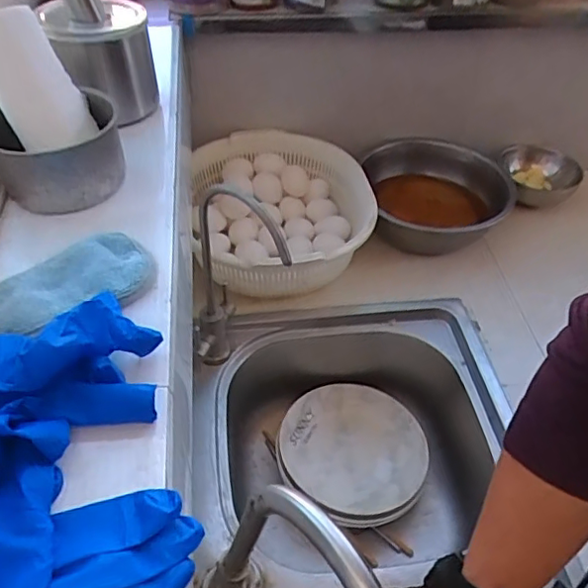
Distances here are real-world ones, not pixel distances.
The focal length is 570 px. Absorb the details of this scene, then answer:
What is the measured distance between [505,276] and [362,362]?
29.6cm

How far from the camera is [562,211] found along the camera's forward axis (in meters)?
0.938

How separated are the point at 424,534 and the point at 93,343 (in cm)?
56.4

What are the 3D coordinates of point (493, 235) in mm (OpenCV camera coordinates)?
(312, -92, 899)

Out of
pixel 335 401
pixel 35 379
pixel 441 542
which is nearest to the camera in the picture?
pixel 35 379

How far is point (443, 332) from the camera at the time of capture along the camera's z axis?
0.770 metres

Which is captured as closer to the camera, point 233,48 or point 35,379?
point 35,379

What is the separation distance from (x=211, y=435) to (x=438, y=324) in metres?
0.338

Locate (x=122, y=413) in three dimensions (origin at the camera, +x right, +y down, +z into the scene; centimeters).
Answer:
(-9.8, 6.8, 32.7)

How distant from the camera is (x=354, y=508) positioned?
716 mm

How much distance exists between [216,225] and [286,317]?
0.183 metres

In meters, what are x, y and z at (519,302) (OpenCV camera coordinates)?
(0.369, 0.014, 0.939)

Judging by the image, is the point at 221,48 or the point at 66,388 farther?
the point at 221,48

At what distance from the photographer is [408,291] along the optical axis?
875 mm

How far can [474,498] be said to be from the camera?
72.9cm

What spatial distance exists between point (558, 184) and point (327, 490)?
0.616 m

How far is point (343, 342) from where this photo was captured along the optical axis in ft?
2.574

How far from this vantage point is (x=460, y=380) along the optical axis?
738mm

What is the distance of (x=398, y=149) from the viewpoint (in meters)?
0.932

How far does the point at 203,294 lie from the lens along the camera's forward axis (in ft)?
2.483

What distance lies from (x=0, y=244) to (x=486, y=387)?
21.86 inches

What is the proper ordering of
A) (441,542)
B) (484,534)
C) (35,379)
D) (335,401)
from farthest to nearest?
(335,401)
(441,542)
(484,534)
(35,379)

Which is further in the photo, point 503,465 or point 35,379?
point 503,465
